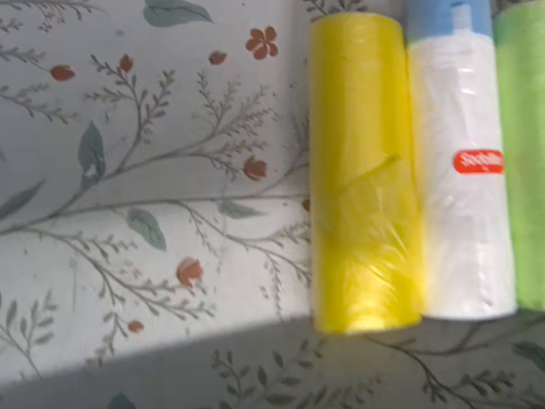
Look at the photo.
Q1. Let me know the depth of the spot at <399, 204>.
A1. about 18.9 cm

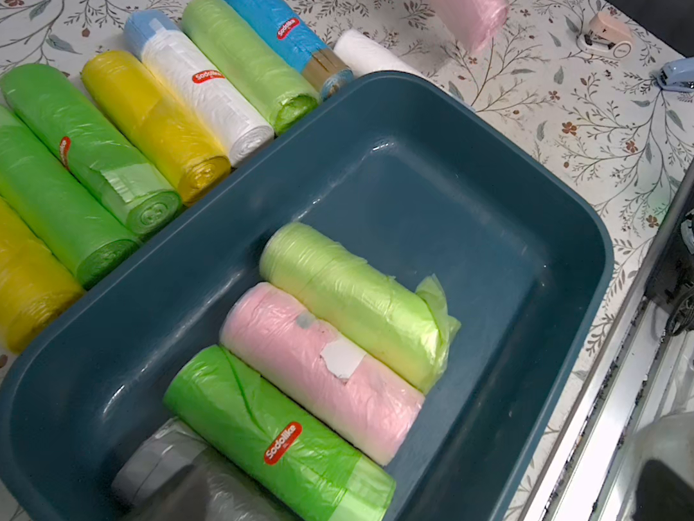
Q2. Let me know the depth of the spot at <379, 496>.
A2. about 25.6 cm

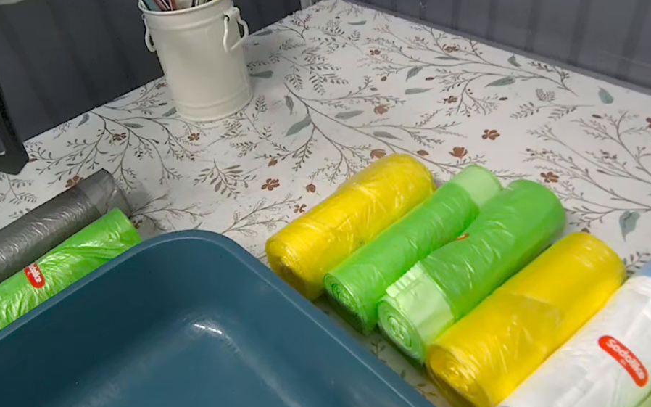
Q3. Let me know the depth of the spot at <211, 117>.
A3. about 55.1 cm

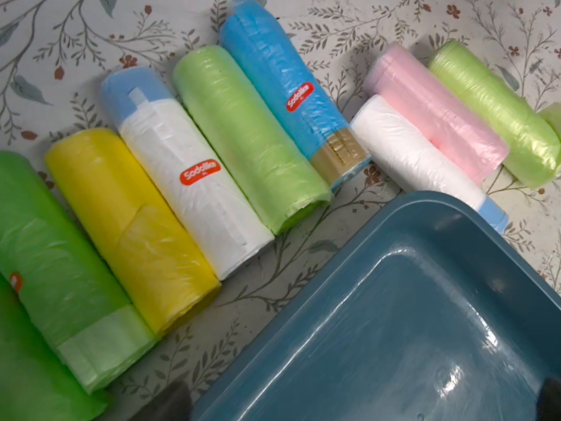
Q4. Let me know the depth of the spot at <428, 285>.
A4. about 26.8 cm

